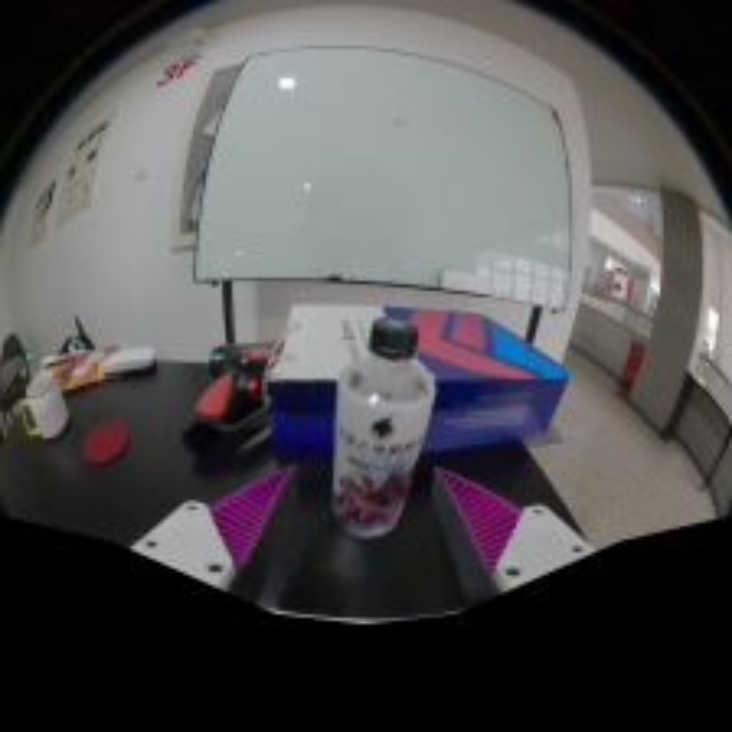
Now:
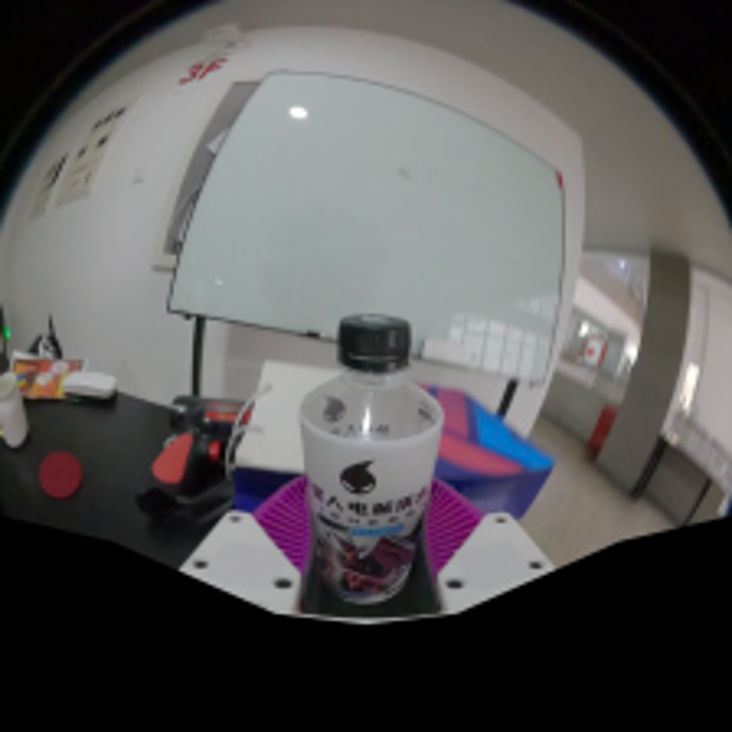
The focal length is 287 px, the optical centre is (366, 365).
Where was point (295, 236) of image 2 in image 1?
[305, 193]
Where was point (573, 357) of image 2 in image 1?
[601, 292]
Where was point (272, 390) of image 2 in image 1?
[301, 327]
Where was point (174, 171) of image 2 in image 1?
[175, 160]
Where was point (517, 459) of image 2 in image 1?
[534, 369]
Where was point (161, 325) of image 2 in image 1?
[189, 295]
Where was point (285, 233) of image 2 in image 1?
[295, 192]
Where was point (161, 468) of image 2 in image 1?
[205, 405]
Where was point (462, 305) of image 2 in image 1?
[475, 237]
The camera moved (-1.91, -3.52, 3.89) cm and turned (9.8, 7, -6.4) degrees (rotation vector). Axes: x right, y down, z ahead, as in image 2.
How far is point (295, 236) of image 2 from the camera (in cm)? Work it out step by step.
Match in image 1: (305, 193)
Lens distortion: too large to triangulate
Estimated depth ≈ 65.2 cm
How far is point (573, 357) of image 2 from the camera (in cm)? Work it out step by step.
Match in image 1: (601, 292)
Lens distortion: too large to triangulate
Estimated depth ≈ 366.5 cm
